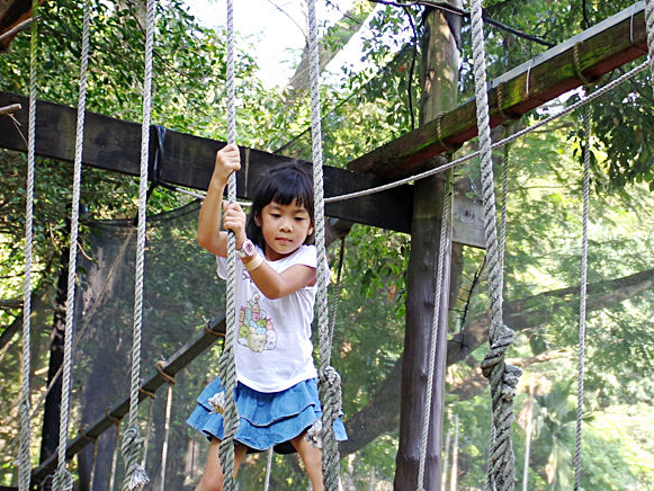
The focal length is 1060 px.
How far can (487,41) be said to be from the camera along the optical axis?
386 cm

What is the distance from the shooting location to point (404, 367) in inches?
137

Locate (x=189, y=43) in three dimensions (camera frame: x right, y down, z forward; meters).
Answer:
(-0.68, -1.01, 5.43)

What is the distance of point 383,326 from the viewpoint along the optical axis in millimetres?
6198

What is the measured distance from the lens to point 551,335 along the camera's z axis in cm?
881

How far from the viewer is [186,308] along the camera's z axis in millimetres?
4539

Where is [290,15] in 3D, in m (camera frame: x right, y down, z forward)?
(-0.24, -1.56, 7.33)

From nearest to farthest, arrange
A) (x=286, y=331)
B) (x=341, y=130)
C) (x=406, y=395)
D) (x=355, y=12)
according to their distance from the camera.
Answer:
(x=286, y=331), (x=406, y=395), (x=341, y=130), (x=355, y=12)

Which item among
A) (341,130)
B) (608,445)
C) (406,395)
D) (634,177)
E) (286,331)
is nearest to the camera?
(286,331)

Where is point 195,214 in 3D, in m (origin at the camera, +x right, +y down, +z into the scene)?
(-0.54, -0.12, 4.45)

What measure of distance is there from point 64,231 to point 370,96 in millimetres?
1555

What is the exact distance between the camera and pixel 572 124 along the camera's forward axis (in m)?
4.18

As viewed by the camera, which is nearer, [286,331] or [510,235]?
[286,331]

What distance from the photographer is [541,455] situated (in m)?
10.3

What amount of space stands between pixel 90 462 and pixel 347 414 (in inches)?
83.3

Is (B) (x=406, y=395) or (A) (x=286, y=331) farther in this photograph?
(B) (x=406, y=395)

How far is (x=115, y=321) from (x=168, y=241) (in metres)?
0.41

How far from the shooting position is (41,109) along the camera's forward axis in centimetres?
305

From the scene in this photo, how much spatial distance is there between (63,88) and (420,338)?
7.31ft

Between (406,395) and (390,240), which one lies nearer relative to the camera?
(406,395)

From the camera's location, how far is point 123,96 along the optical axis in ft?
16.3

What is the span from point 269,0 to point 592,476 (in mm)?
6086

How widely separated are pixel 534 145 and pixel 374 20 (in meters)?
2.34
